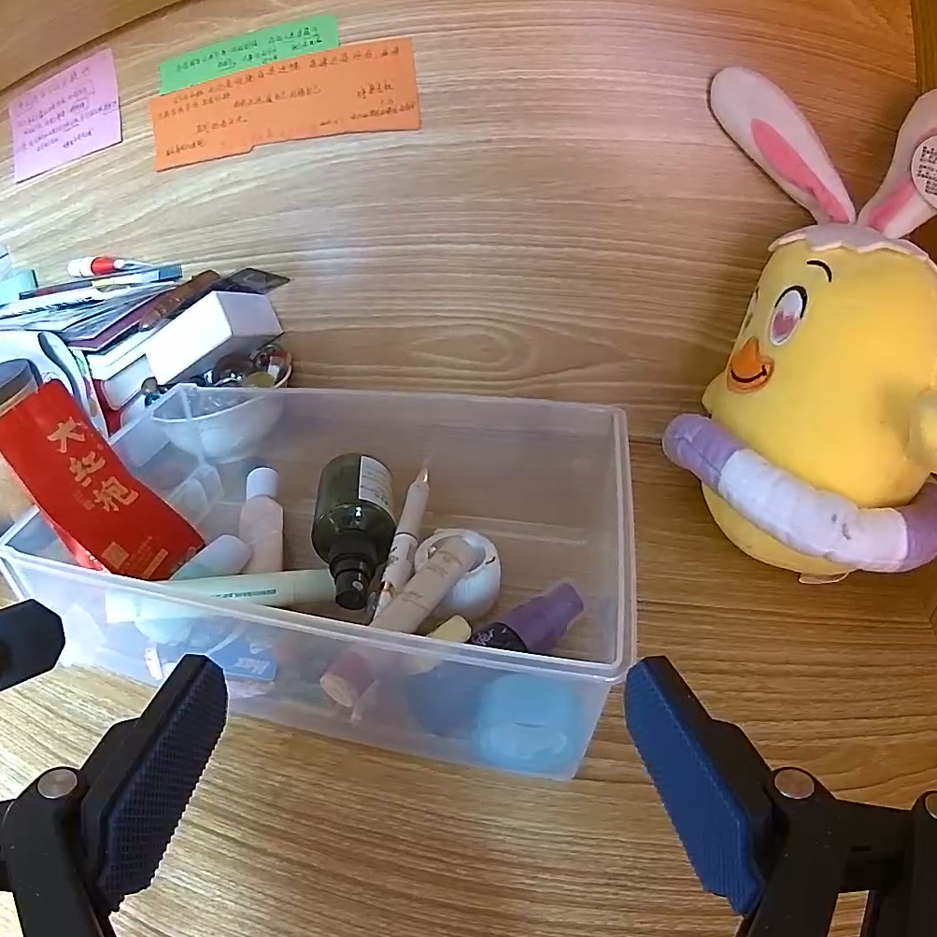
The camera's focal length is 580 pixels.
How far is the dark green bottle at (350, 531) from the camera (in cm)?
26.9
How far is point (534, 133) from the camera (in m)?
0.282
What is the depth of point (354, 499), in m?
0.267
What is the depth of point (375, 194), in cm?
33.1
